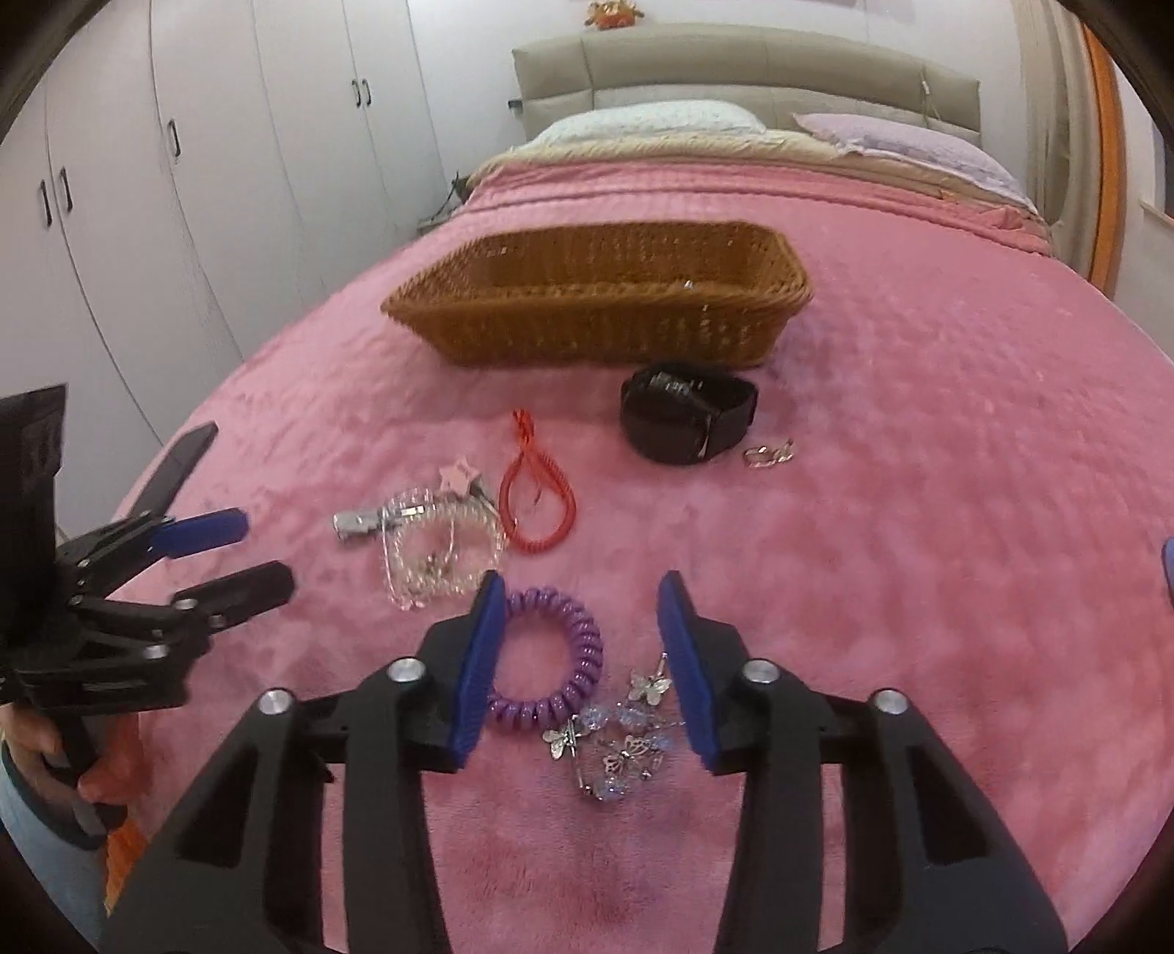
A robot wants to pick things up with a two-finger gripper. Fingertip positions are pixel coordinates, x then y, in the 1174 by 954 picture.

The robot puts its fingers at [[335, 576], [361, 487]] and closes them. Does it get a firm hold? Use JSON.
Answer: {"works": true}

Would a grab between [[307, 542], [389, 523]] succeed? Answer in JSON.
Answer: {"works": false, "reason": "slips"}

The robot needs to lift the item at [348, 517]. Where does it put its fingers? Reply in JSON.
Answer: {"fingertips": [[349, 505], [360, 558]]}

